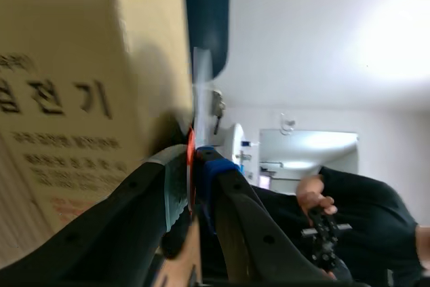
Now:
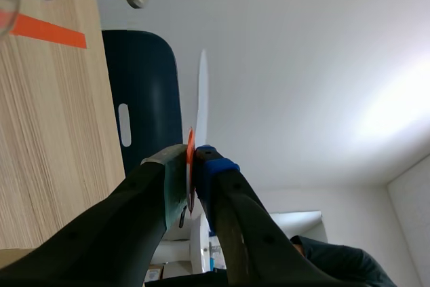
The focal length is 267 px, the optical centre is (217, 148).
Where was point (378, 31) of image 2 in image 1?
out of view
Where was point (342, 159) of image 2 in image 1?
[394, 79]
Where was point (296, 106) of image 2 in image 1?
[356, 7]
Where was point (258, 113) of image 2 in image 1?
[311, 14]
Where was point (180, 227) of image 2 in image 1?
[214, 134]
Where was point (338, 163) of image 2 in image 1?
[388, 84]
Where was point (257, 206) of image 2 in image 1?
on the gripper
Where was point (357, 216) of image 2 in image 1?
[395, 144]
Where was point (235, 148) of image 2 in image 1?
[279, 55]
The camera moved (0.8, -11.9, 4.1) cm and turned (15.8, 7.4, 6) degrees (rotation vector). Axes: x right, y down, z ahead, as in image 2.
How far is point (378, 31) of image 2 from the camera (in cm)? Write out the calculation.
Match in image 1: out of view, so can't triangulate
Depth ≈ 97.5 cm
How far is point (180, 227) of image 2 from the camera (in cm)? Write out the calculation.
Match in image 1: (214, 134)
Lens distortion: small
Corrected for the turn = (214, 134) rotated by (-15.8, -7.4, -6) degrees = (181, 211)
Parallax in y = 211 - 227 = -16 px
Pixels from centre = 211 - 148 = 63 px
Depth = (focal length * move down - pixels from centre * move ahead) / parallax = (267 * (-11.9) - 63 * 4.1) / (-16) = (-3177.3 - 258.3) / (-16) = -3435.6 / (-16) = 214.7 cm
